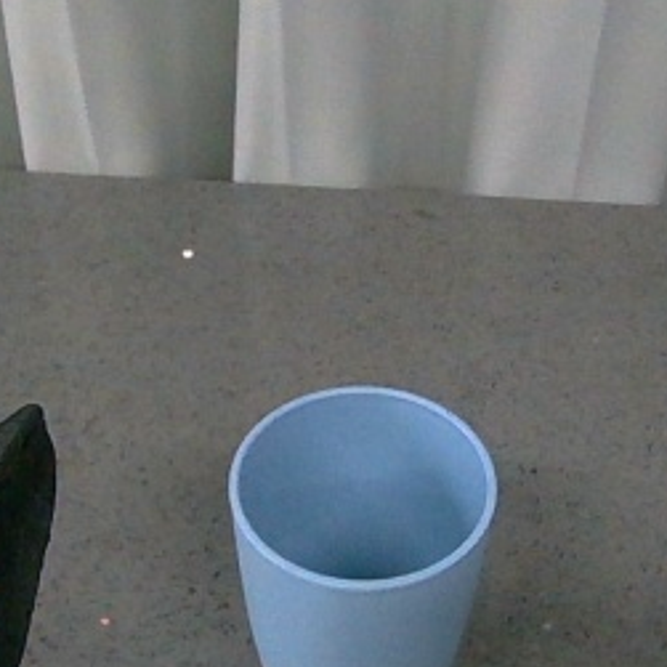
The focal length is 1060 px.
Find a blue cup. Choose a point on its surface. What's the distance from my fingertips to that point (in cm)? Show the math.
Where the fingertips would meet: at (479, 449), depth ~ 10.2 cm
Blue cup: at (362, 490), depth ~ 36.9 cm
Forward = object depth - fingertip depth = 36.9 - 10.2 = 26.7 cm
Right of the fingertips ~ -1.7 cm
Down from the fingertips ~ 7.0 cm
Distance = sqrt(forward**2 + right**2 + down**2) = sqrt(26.7**2 + (-1.7)**2 + 7.0**2) = 27.7 cm
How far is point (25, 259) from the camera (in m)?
0.594
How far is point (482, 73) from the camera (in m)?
0.632
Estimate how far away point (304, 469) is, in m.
0.356
